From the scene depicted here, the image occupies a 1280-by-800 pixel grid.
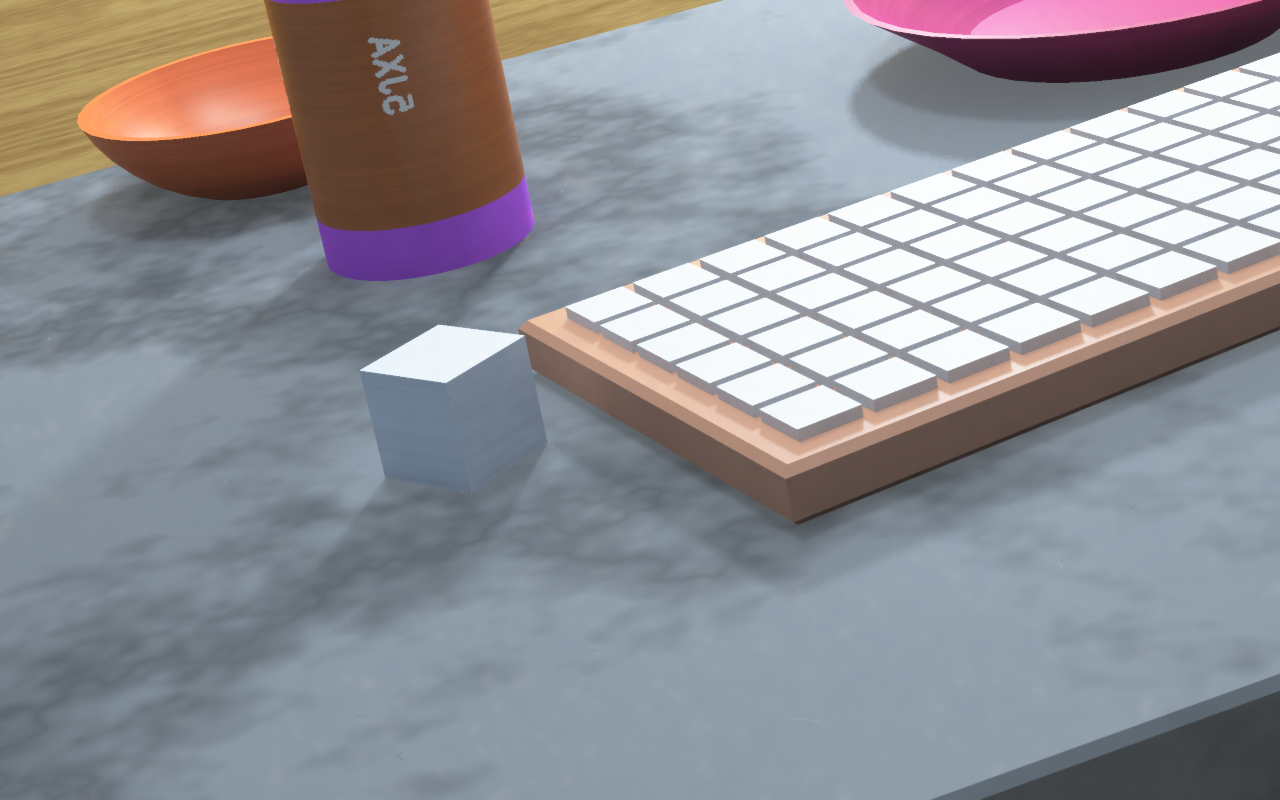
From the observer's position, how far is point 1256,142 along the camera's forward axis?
0.676 m

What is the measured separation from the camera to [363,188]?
0.743m

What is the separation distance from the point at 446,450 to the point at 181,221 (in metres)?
0.265

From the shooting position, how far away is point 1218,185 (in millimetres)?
652

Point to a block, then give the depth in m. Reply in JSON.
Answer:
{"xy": [454, 407], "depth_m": 0.599}

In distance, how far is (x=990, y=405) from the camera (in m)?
0.573

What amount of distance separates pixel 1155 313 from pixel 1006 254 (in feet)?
0.171

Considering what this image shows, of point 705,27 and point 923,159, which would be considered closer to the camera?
point 923,159

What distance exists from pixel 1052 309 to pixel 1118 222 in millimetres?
53

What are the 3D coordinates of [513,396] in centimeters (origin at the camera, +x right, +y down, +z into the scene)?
(-2.9, -0.1, 61.4)

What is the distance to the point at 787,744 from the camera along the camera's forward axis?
479 mm

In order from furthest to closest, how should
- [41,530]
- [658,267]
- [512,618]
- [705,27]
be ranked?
1. [705,27]
2. [658,267]
3. [41,530]
4. [512,618]

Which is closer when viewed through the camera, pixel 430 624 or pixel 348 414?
pixel 430 624

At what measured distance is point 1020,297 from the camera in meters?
0.609

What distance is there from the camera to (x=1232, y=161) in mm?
666

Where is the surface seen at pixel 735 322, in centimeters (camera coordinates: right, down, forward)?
(2.2, -1.8, 62.7)

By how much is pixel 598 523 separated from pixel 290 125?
277 mm

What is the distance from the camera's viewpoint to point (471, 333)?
2.042 ft
